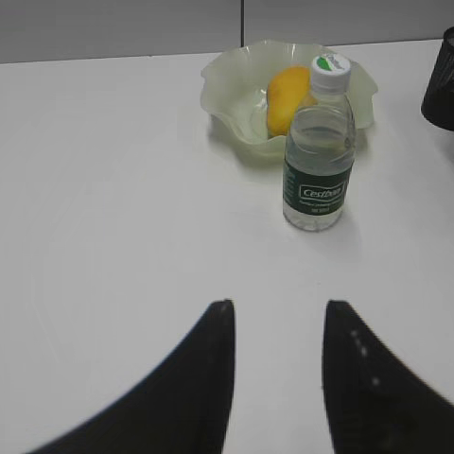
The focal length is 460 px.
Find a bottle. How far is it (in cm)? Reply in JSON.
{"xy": [319, 155], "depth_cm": 39.8}
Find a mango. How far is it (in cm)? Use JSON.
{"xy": [289, 85], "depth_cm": 54.7}
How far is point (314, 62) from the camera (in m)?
0.357
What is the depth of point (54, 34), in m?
0.638
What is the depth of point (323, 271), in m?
0.433
